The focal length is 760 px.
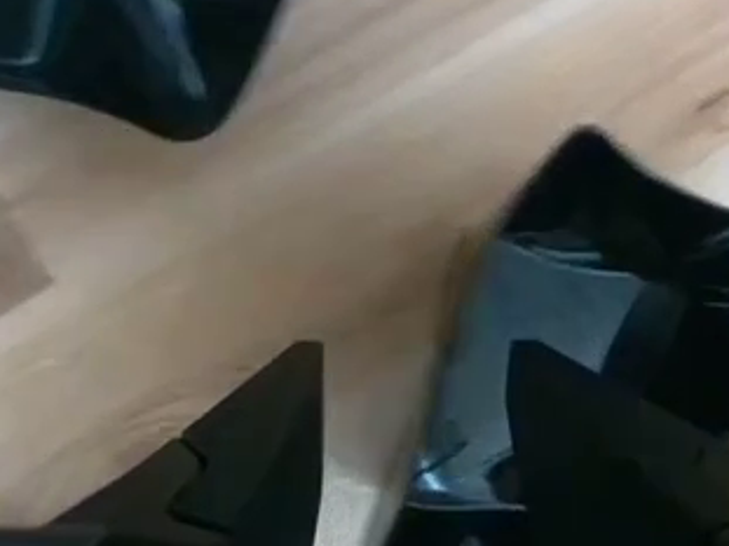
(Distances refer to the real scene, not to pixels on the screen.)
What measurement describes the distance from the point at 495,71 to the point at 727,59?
52 millimetres

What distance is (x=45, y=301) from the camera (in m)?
0.113

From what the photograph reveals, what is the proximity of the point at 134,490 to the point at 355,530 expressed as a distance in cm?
8.7

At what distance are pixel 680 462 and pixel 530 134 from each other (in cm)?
7.8

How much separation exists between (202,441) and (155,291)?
0.050 meters

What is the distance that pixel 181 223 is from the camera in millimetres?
118

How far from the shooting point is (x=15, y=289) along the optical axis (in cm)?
11.2

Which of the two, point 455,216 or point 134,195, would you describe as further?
point 455,216

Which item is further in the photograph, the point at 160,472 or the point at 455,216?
the point at 455,216

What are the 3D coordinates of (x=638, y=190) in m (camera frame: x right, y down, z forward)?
(0.044, -0.013, 0.123)

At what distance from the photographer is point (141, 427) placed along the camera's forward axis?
0.124 m

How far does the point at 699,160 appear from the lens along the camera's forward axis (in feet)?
0.494

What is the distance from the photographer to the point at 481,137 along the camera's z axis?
0.434 ft

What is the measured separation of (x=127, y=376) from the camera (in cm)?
12.1

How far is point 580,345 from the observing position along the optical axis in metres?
0.128

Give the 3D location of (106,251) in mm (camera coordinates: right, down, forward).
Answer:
(-39, -3, 115)

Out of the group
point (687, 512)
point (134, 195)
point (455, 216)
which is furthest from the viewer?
point (455, 216)

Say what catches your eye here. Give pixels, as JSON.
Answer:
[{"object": "glossy black angular mini plate", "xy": [664, 347]}]
